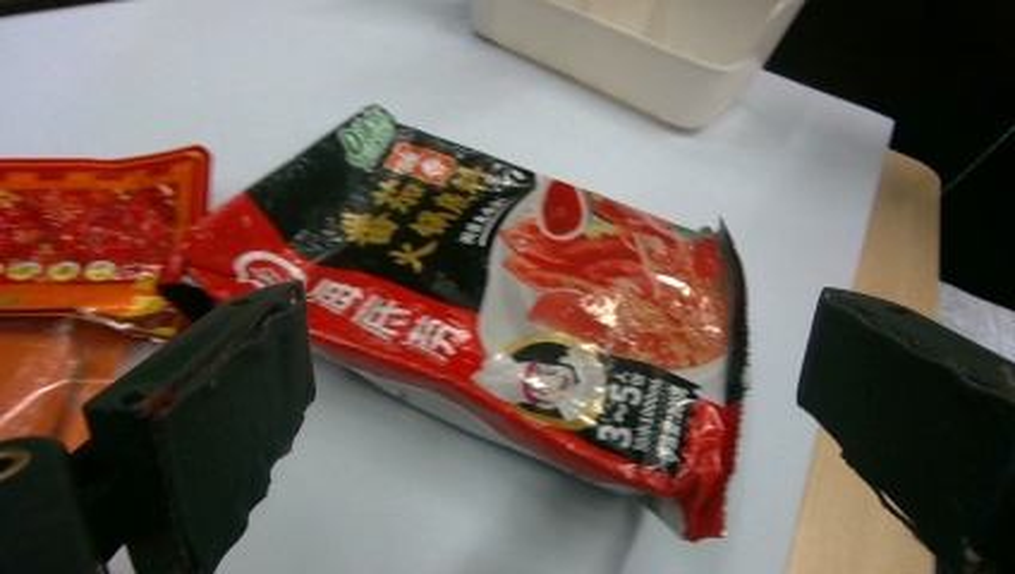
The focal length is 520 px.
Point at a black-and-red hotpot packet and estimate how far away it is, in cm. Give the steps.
Pixel: (513, 297)
Edges: (274, 173), (741, 400)
Apparent span = sqrt((741 - 274)^2 + (400 - 173)^2) = 519 px
Actual span ≈ 19.5 cm
Depth = focal length * actual span / apparent span = 520 * 19.5 / 519 = 19.5 cm
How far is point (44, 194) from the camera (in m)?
0.200
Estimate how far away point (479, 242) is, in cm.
21.2
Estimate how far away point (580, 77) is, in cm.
39.2
